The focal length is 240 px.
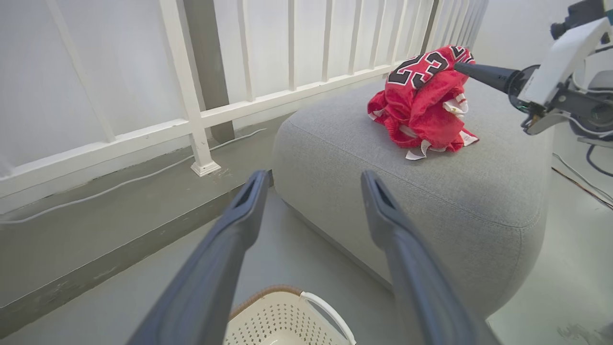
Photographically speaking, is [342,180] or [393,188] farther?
[342,180]

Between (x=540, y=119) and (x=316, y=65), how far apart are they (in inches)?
40.89

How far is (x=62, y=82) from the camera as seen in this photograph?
0.600 meters

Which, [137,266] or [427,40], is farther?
[427,40]

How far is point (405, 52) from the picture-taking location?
1.524 meters

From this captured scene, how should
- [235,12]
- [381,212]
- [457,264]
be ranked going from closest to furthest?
[381,212] < [457,264] < [235,12]

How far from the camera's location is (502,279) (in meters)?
0.322

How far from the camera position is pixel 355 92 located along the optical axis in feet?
2.040

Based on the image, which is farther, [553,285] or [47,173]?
[553,285]

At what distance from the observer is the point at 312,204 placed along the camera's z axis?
52.4cm

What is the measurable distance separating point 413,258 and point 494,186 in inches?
14.90

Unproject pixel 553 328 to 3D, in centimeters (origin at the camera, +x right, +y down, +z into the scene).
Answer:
(55.7, 36.9, 48.3)

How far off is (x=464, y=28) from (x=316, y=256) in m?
2.573

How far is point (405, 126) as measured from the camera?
1.338ft

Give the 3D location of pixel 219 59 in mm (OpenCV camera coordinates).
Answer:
(-305, -375, 826)

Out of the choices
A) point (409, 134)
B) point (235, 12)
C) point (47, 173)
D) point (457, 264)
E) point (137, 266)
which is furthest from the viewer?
point (235, 12)

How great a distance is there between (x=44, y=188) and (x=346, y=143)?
86.7 centimetres

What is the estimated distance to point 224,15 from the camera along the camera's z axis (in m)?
0.789

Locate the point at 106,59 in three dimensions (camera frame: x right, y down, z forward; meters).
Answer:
(-0.572, -0.304, 0.650)

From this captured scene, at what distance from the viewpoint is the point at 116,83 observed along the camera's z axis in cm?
69.0

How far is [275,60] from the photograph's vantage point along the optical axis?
3.423ft

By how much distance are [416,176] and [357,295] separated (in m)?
0.330

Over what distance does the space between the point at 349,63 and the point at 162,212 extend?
1004mm
